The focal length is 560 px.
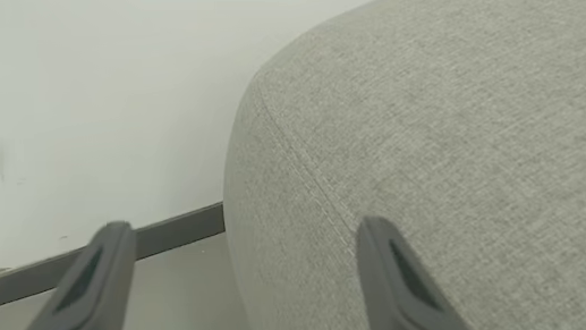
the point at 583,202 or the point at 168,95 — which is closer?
the point at 583,202

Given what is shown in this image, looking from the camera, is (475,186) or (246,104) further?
(246,104)

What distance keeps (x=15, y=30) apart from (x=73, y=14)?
0.059 metres

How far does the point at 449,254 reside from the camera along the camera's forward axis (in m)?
0.193

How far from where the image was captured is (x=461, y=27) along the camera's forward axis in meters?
0.294

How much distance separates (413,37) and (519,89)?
0.076 metres

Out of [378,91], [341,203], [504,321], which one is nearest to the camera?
[504,321]

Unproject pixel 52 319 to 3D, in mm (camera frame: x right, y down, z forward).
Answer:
(-37, 24, 81)

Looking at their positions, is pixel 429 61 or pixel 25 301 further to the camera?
pixel 25 301

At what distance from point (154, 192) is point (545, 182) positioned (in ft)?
1.861

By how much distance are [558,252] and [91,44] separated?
20.60 inches

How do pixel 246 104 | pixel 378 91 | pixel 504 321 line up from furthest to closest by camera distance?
pixel 246 104, pixel 378 91, pixel 504 321

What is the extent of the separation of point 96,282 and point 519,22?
9.75 inches

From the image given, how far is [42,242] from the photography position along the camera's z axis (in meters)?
0.680

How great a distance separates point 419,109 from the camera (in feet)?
0.818

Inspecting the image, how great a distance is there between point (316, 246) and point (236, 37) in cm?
43.9

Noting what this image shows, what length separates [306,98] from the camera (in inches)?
11.84

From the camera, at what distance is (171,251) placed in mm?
751

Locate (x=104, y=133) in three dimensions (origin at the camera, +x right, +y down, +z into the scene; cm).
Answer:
(-21.6, -3.8, 63.9)

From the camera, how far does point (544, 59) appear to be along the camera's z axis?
251mm

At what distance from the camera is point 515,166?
0.679 ft

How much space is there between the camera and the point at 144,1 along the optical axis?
1.923 ft

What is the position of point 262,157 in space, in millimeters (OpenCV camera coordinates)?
(-17, -4, 308)
